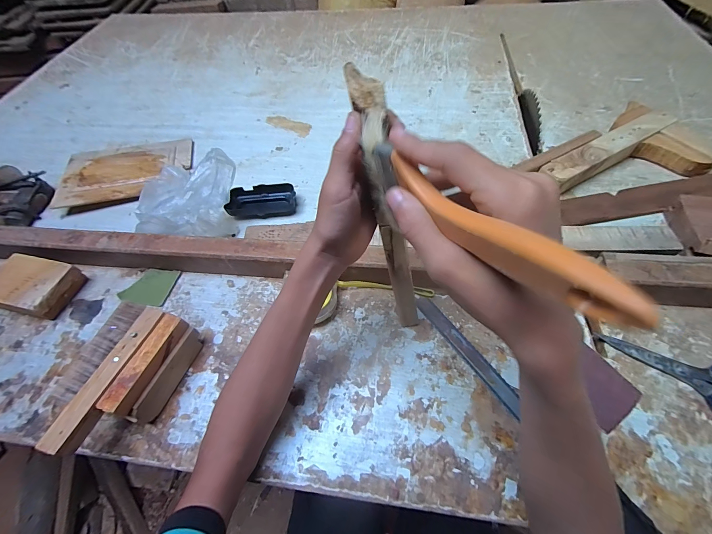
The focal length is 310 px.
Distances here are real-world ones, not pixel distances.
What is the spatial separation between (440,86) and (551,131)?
0.260 meters

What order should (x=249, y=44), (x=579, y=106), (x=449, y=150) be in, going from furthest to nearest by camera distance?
(x=249, y=44)
(x=579, y=106)
(x=449, y=150)

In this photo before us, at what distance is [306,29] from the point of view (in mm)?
898

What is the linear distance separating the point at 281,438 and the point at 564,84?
2.767 feet

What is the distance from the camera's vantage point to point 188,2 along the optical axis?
160.9 cm

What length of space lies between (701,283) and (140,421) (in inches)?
24.50

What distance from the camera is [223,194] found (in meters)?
0.458

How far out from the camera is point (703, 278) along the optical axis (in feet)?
1.110

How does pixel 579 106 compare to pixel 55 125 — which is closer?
pixel 579 106

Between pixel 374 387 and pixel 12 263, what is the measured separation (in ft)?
1.849

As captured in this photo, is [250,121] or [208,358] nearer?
[208,358]

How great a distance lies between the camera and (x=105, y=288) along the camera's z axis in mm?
450

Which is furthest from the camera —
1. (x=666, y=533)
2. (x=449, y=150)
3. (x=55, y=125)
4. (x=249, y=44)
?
(x=249, y=44)

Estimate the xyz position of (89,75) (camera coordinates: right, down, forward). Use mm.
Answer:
(-717, -513, 827)

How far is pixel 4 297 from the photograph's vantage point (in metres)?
0.411

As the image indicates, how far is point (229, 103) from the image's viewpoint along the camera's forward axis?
0.707m

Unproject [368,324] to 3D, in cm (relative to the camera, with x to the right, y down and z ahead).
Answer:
(1.6, 7.3, 39.0)

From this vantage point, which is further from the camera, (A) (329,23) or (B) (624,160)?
(A) (329,23)

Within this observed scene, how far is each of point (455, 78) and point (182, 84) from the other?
2.166 feet

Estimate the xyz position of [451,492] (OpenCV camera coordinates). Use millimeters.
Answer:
(90, 214, 292)

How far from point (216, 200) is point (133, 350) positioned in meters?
0.224

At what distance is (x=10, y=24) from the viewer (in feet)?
5.121

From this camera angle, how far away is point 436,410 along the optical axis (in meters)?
0.331
